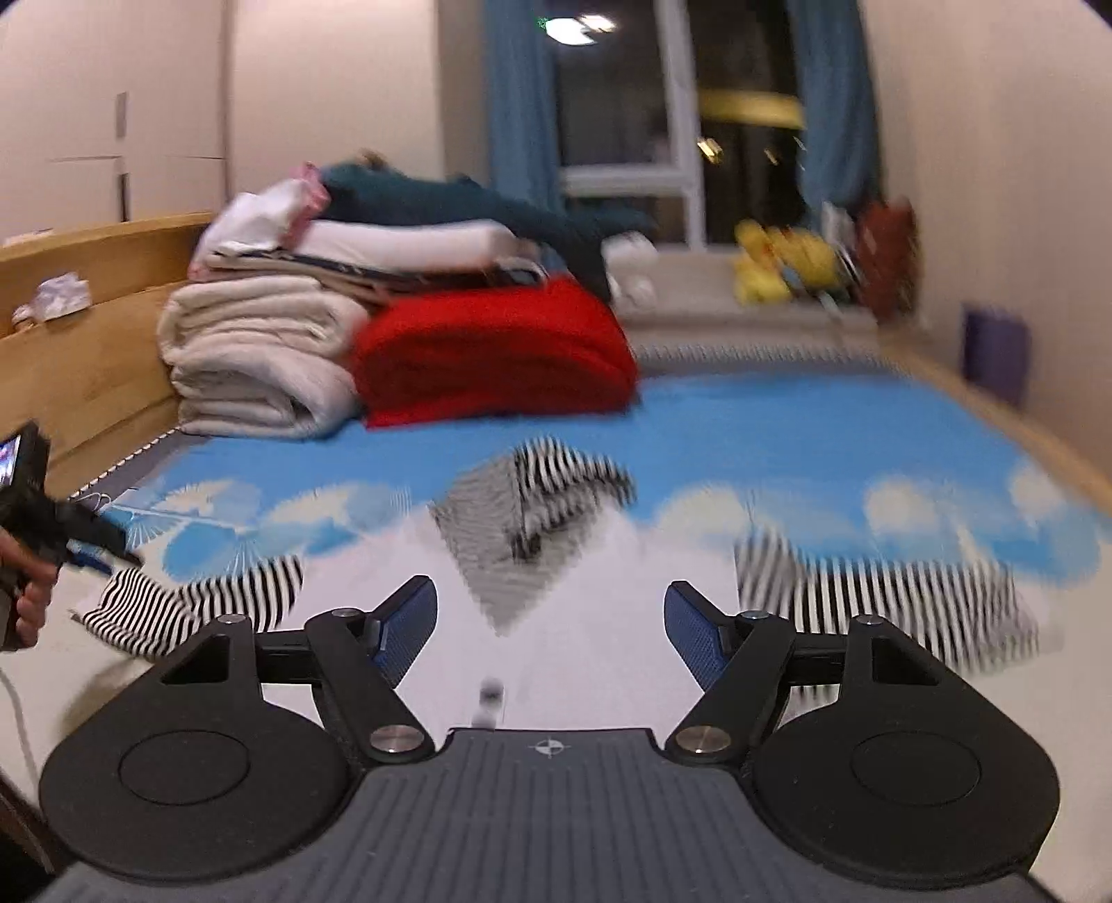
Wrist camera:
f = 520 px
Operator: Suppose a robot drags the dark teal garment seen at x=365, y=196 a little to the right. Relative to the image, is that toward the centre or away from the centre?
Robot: Toward the centre
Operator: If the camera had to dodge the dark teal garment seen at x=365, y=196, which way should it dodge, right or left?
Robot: Right
